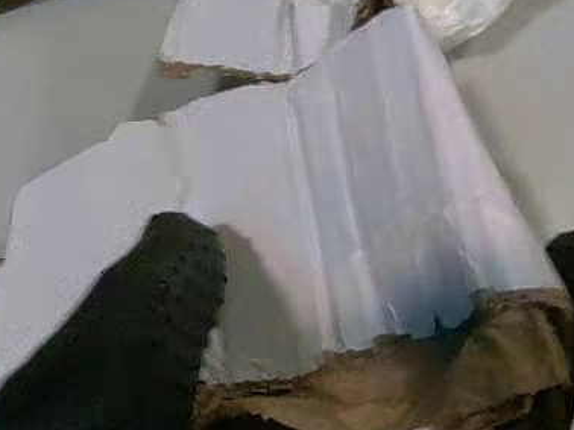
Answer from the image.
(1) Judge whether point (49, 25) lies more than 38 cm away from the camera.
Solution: no
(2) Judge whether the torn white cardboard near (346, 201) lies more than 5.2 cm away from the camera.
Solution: yes
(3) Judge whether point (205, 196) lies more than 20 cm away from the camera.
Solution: no
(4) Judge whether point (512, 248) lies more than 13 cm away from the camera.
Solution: no
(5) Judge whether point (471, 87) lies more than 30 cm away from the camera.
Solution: no
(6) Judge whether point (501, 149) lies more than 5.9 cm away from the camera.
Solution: yes
